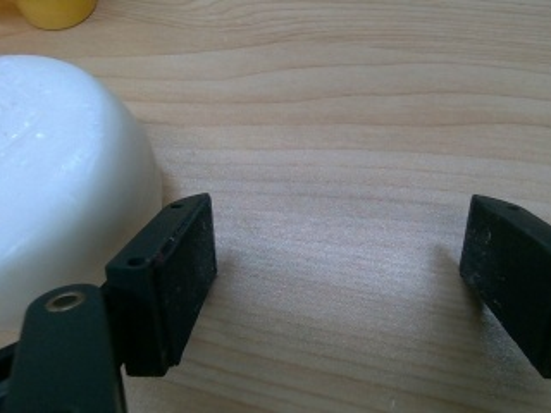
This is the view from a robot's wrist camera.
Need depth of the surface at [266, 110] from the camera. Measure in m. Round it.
0.13 m.
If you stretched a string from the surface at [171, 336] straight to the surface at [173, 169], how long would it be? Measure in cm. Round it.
7 cm.
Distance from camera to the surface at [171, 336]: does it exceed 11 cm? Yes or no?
No.
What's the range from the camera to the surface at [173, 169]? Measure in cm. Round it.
12 cm.
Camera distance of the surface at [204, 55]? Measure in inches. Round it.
6 in.
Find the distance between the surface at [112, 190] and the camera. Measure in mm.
85 mm.
